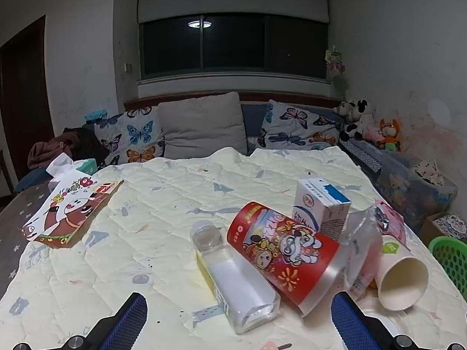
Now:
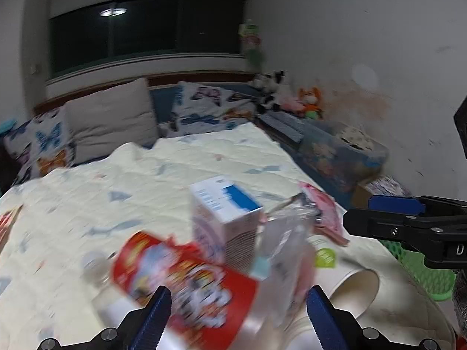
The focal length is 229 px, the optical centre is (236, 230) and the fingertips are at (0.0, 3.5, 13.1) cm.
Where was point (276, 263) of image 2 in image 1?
[353, 239]
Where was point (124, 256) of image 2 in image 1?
[240, 215]
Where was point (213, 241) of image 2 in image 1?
[312, 223]
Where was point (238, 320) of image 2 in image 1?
[324, 264]
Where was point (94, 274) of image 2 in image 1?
[200, 240]
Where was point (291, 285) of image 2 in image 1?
[361, 261]
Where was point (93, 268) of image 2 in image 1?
[202, 232]
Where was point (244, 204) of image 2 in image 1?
[337, 198]
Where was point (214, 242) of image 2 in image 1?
[312, 223]
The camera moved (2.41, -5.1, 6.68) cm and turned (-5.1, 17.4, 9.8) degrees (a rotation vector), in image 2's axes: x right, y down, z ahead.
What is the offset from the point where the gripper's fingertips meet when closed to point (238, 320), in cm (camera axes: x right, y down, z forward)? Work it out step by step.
Same point in image 1: (324, 264)
Lens distortion: small
Without the rotation = (324, 264) rotated by (5.1, -17.4, -9.8) degrees = (253, 233)
Parallax in y = 233 - 320 = -87 px
Pixels from centre = 233 - 230 = 3 px
Depth = (focal length * move down - pixels from centre * move ahead) / parallax = (229 * (-5.1) - 3 * 6.68) / (-87) = (-1167.9 - 20.04) / (-87) = -1187.94 / (-87) = 13.7 cm
Right of the camera: about 0.1 cm
Down from the camera: about 5.7 cm
From the fingertips = (right, down, depth) - fingertips = (0.1, 5.7, 13.7) - (0.0, 3.5, 13.1) = (0.1, 2.2, 0.6) cm
Would the fingertips close on that exact spot? no
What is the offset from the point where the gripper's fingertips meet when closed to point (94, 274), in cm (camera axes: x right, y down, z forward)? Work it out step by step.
Same point in image 1: (200, 240)
Lens distortion: too large to triangulate
Estimated depth: about 22.8 cm
Right of the camera: about -16.8 cm
Down from the camera: about 5.2 cm
From the fingertips = (right, down, depth) - fingertips = (-16.8, 5.2, 22.8) - (0.0, 3.5, 13.1) = (-16.8, 1.7, 9.7) cm
Would the fingertips close on that exact spot? no
